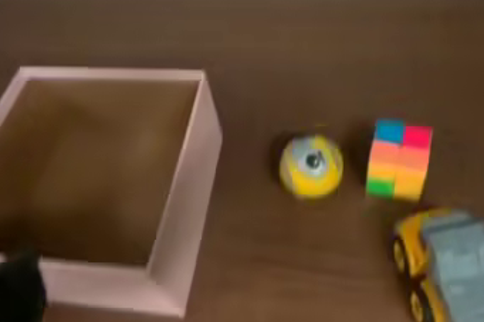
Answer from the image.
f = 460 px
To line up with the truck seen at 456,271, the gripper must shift right.
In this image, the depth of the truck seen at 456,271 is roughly 31.7 cm.
